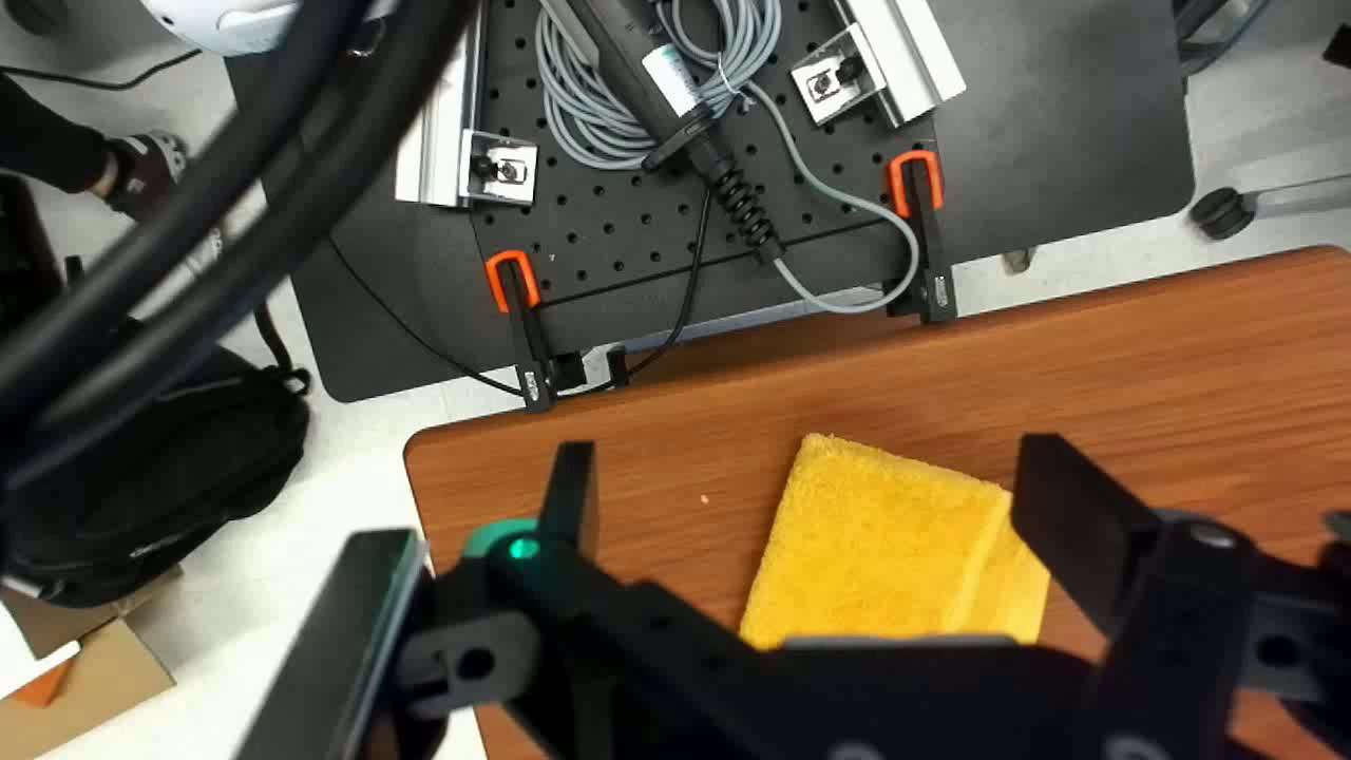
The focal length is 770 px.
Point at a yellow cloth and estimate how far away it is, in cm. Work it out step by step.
Position in the image: (887, 549)
Edges: (770, 534), (1045, 610)
Size in pixels = √((1045 - 770)² + (610 - 534)²) = 285 px
Actual size ≈ 18.0 cm
Distance = focal length × actual size / size in pixels = 770 × 18.0 / 285 = 48.6 cm
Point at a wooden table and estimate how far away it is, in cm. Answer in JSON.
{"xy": [1215, 391], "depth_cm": 48.7}
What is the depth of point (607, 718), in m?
0.10
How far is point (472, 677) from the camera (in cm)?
11.3
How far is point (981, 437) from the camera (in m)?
0.50
